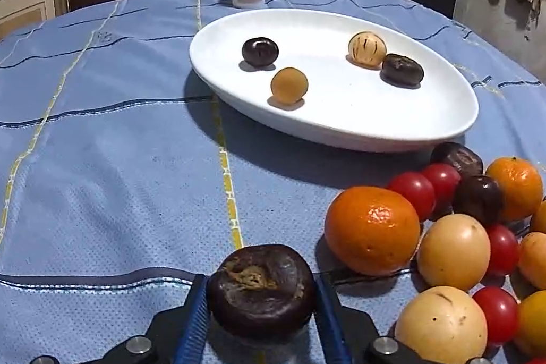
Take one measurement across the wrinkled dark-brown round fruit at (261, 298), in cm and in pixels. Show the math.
True size ≈ 3.6 cm
Edge pixels: (261, 245), (261, 342)
Size in the image = 342 − 245 = 97 px
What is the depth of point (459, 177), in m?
0.176
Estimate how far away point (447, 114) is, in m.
0.241
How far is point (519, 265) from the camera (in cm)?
14.7
